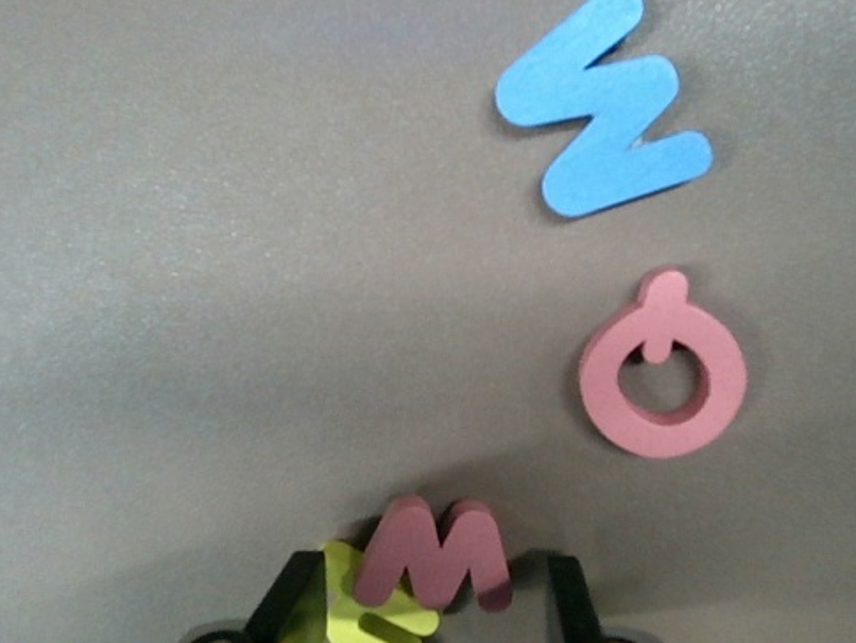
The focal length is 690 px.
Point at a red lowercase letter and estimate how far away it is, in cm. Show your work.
Position in the image: (436, 557)
Opposite edges: (366, 549), (505, 556)
Apparent size = sqrt((505 - 366)**2 + (556 - 549)**2) = 139 px
Actual size ~ 3.1 cm
Depth = focal length * actual size / apparent size = 690 * 3.1 / 139 = 15.4 cm
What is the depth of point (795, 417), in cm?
14.5
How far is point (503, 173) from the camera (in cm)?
14.0
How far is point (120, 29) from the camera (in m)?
0.14
